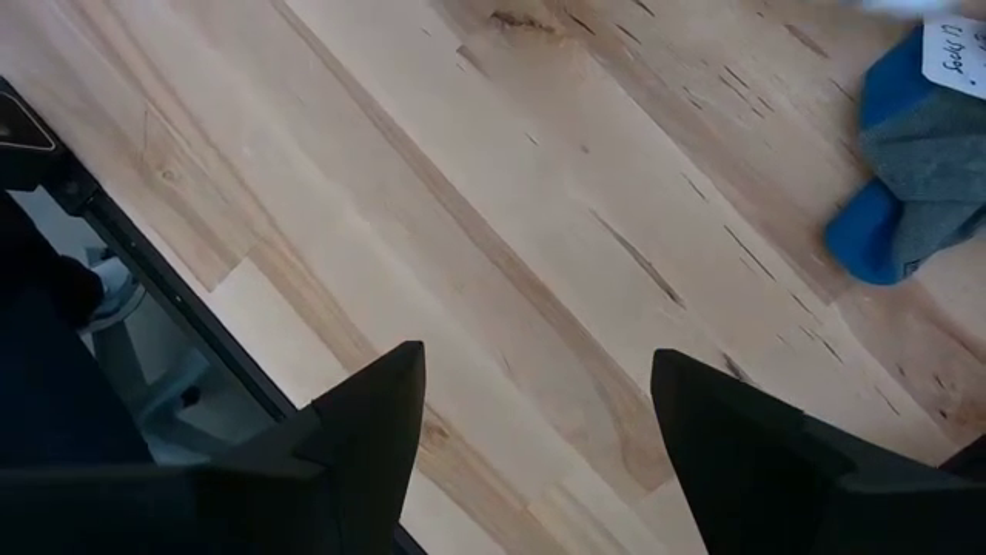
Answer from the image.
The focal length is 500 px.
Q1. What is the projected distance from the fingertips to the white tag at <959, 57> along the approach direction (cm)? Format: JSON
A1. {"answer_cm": 11.5}

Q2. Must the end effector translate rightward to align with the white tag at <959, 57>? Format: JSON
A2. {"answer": true}

